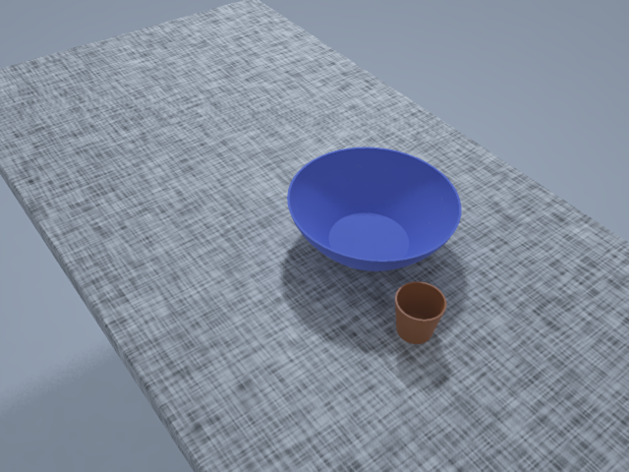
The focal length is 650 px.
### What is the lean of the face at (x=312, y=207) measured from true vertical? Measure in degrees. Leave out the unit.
40

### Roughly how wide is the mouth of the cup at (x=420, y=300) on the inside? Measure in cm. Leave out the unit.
4

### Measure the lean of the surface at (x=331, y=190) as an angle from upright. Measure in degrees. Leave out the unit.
40

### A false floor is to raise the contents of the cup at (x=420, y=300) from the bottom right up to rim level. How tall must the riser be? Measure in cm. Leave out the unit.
4

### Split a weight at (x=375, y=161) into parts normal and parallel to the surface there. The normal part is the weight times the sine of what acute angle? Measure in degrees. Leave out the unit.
29

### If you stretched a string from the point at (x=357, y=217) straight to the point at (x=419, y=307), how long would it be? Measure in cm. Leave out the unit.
15

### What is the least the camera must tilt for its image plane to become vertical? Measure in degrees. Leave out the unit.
44

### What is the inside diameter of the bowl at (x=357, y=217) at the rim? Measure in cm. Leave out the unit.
17

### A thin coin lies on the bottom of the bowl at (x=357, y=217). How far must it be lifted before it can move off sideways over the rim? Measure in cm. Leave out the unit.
6

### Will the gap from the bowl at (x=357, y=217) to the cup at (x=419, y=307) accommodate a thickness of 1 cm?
Yes

